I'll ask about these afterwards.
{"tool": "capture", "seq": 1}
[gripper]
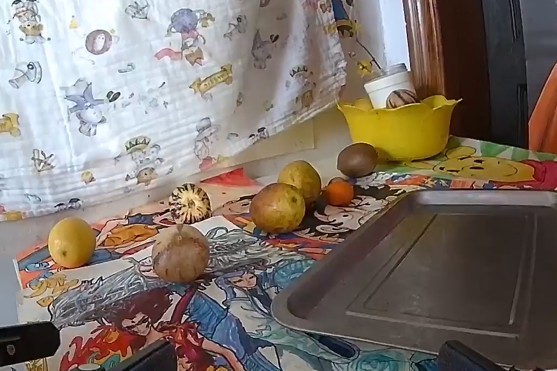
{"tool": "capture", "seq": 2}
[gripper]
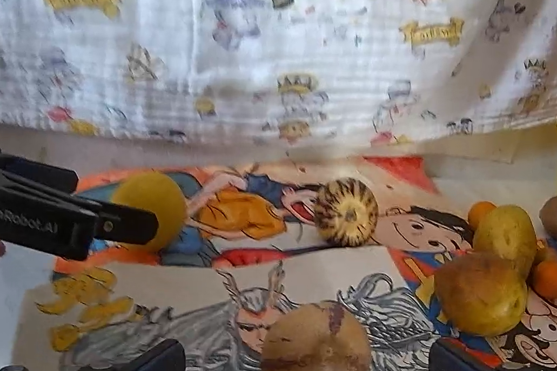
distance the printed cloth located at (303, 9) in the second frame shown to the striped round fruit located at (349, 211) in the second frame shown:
17 cm
